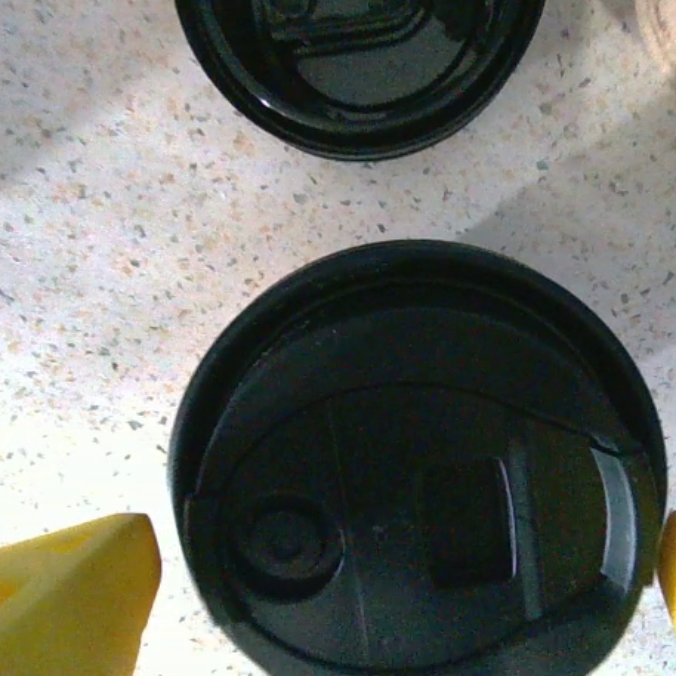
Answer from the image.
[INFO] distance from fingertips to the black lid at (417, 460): 0.6in
